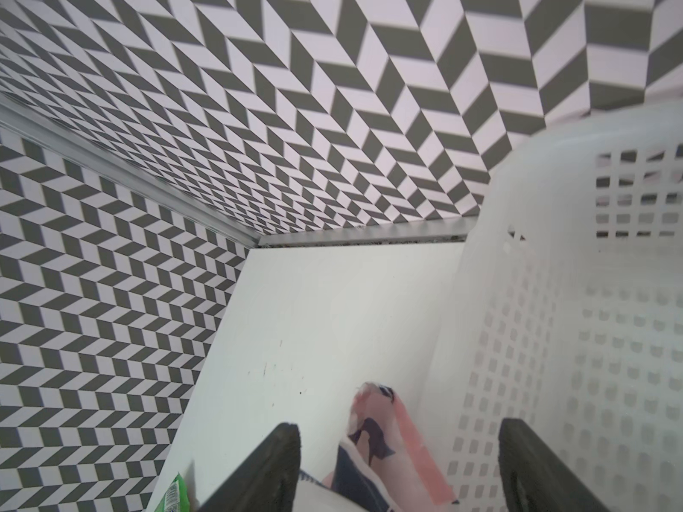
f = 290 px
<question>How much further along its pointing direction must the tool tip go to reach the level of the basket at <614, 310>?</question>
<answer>About 3.9 inches, forward only.</answer>
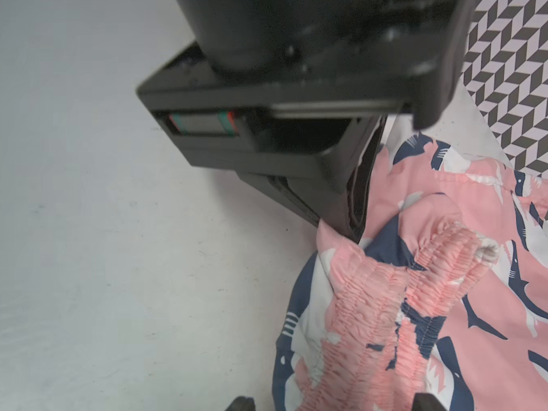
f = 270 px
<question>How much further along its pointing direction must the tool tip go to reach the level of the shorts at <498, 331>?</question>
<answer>About 3.6 inches, forward only.</answer>
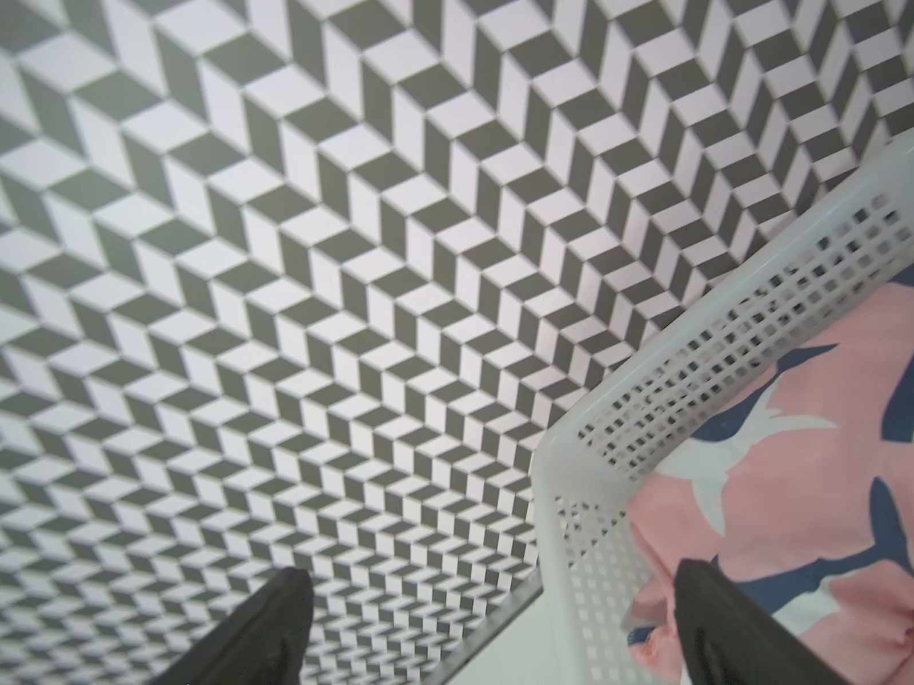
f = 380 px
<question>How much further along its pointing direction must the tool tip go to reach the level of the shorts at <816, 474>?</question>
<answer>About 3.5 inches, forward only.</answer>
